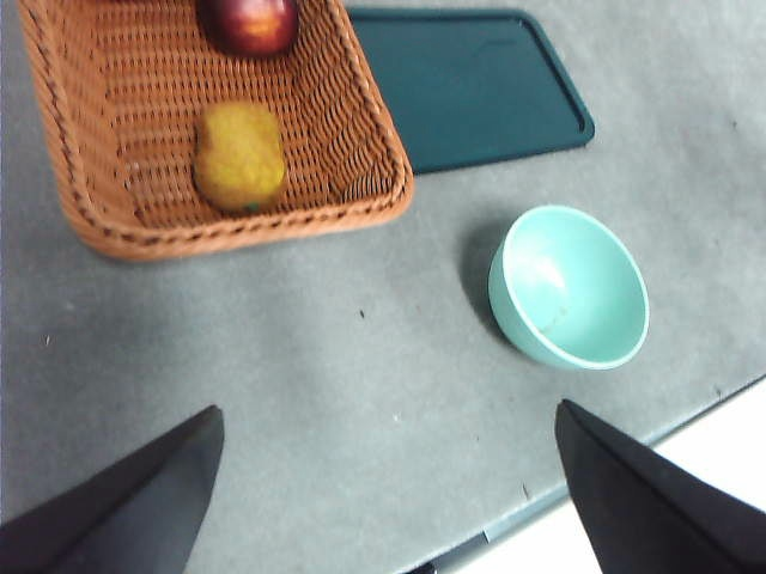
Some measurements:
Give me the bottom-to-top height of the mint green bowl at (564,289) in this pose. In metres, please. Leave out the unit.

0.055

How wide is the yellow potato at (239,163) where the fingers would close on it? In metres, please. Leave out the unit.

0.049

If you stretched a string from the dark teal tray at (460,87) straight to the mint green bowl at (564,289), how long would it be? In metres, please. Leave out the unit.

0.203

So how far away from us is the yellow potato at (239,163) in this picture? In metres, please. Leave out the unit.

0.315

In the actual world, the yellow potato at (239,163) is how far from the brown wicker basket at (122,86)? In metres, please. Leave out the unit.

0.112

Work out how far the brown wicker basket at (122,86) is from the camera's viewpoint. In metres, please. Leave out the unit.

0.354

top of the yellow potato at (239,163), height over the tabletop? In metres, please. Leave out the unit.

0.056

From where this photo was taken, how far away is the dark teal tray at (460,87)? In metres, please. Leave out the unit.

0.489

